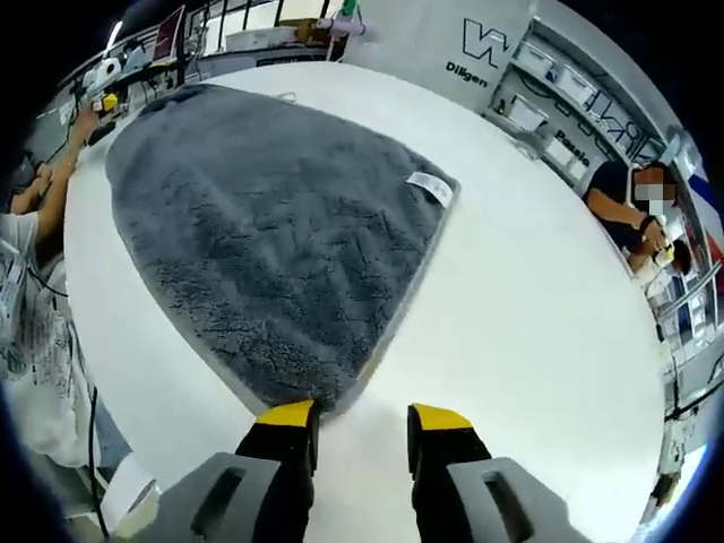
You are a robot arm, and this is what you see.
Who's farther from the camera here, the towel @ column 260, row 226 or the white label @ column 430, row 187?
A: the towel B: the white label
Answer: B
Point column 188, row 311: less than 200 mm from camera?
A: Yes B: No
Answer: A
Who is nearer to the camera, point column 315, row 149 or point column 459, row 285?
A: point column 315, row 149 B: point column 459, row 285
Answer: B
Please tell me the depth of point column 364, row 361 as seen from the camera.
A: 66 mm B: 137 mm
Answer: B
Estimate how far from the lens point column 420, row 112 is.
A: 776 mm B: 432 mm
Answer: B
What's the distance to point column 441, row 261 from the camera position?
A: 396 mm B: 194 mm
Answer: B
